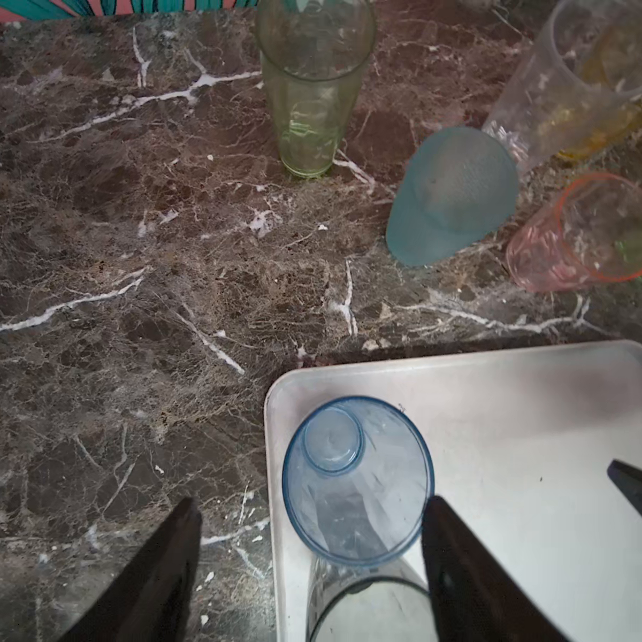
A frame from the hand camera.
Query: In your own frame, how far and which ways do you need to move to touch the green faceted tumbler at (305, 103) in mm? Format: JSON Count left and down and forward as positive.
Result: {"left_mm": -3, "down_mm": -96, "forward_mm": 240}
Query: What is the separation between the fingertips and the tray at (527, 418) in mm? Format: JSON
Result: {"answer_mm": 330}
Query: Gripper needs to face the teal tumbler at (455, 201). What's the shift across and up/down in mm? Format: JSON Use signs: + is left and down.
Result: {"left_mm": -109, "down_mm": -37}
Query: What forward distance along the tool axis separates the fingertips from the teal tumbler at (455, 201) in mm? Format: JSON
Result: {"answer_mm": 200}
